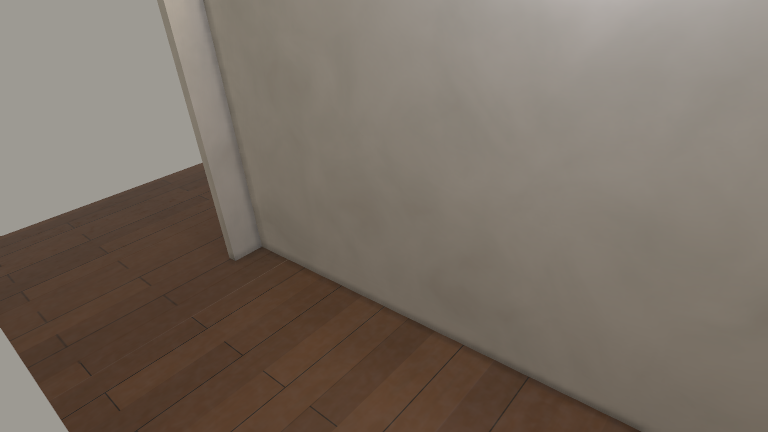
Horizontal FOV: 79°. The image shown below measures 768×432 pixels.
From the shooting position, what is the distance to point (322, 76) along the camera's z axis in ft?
5.842

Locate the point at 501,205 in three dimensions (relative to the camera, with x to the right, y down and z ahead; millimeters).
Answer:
(374, -33, 1481)

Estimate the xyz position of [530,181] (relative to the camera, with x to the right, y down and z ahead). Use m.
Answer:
(0.434, -0.102, 1.378)

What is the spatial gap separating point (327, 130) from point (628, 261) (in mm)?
1188

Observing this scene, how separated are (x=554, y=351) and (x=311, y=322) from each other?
102.9 centimetres

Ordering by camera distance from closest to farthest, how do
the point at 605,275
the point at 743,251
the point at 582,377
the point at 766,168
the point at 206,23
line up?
the point at 766,168 → the point at 743,251 → the point at 605,275 → the point at 582,377 → the point at 206,23

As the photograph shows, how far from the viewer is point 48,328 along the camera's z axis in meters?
2.189

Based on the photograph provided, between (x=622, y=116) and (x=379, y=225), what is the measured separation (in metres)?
1.027

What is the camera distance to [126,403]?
175.3 centimetres

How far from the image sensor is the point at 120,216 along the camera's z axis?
3.216m

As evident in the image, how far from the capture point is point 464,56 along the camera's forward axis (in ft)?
4.439

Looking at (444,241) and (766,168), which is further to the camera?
(444,241)

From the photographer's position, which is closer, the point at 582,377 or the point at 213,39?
the point at 582,377

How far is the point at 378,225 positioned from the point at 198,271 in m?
1.177

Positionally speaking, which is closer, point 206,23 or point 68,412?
point 68,412

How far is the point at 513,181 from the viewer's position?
1416 mm

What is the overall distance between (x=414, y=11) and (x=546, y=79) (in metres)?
0.458

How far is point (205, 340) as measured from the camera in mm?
2027

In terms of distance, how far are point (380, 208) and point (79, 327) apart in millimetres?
1544

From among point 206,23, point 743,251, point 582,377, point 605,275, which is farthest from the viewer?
point 206,23

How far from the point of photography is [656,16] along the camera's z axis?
1.012 meters

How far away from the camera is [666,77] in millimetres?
1046

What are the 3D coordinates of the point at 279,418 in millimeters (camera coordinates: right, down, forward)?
(-368, 712, 1638)
